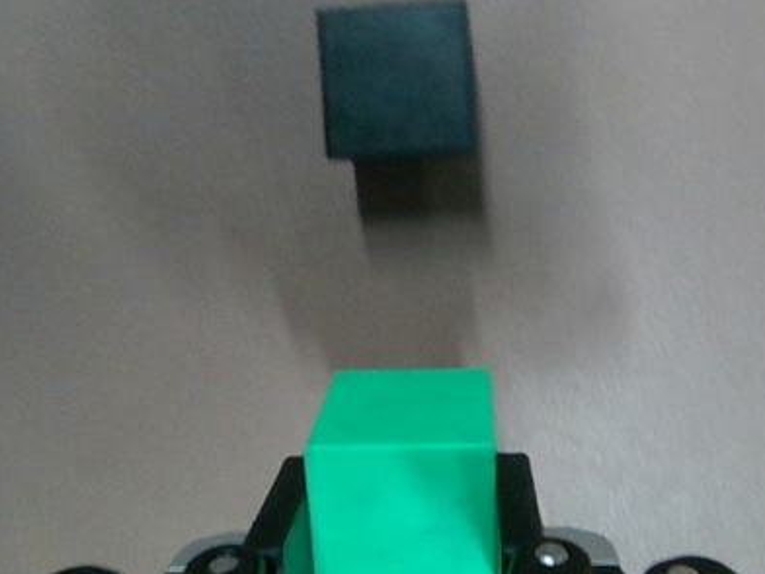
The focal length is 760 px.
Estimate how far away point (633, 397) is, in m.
0.207
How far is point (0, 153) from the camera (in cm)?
21.3
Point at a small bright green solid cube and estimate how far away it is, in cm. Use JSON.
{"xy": [401, 451], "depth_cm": 13.2}
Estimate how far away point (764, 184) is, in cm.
20.3
